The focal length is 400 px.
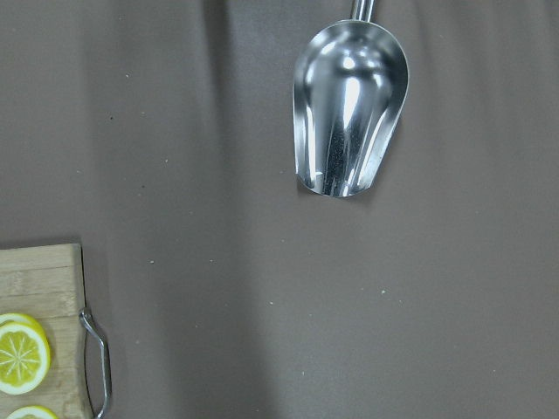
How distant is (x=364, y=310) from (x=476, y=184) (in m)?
0.155

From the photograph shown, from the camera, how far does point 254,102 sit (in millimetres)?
385

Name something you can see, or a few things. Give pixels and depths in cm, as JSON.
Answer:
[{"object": "metal scoop", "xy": [349, 109], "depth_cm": 35.3}]

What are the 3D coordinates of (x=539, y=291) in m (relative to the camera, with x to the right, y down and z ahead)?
(0.235, 0.076, 0.366)

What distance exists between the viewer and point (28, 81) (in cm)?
39.3

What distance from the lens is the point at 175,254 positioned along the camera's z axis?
380 mm

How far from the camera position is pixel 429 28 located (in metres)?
0.382

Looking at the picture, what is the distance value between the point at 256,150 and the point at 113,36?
180 millimetres

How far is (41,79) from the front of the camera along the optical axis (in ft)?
1.288

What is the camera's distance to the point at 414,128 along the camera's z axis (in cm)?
37.8

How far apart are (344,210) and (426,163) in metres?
0.088

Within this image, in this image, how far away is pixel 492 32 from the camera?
380mm

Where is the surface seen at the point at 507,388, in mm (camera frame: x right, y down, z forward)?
(205, 163, 363)

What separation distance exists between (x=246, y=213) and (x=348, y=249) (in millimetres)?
101

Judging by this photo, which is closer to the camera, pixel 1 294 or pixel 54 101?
pixel 1 294

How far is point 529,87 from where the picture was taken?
37.6 centimetres
